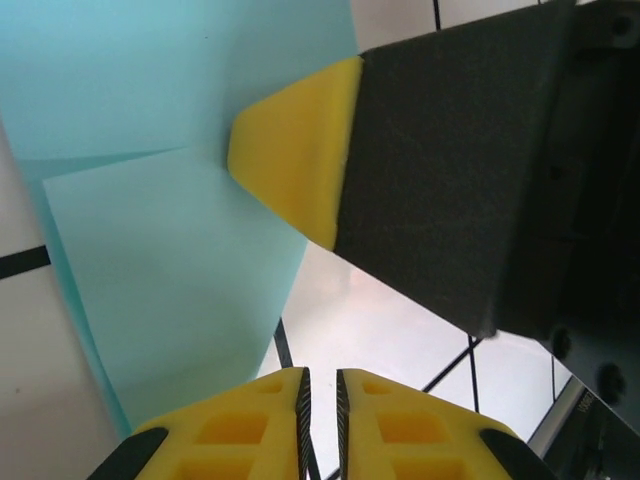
* **the point at (x=169, y=175) depth (from camera):** 0.090 metres
* **the point at (x=440, y=342) vs the point at (x=88, y=133) nearer:** the point at (x=88, y=133)
* **sensor-to-point at (x=282, y=115) distance:** 0.080 metres
* **sensor-to-point at (x=302, y=116) distance:** 0.076 metres
* **depth reading for the point at (x=120, y=319):** 0.086 metres
